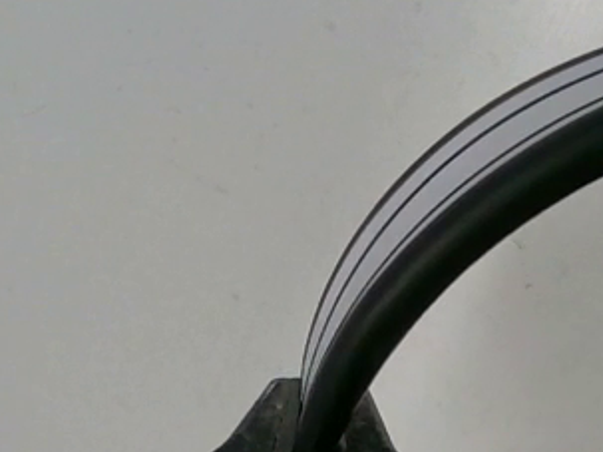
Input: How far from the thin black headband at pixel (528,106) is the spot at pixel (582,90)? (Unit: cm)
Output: 0.8 cm
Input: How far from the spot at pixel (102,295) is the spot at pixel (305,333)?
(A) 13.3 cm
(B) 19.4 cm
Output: (B) 19.4 cm
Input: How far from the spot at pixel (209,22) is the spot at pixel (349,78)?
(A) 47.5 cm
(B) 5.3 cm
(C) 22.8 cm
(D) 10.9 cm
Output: (D) 10.9 cm
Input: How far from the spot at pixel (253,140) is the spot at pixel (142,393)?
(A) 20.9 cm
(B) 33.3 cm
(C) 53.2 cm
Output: (A) 20.9 cm
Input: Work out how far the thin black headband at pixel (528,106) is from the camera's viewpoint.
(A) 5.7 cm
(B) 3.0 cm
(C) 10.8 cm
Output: (C) 10.8 cm
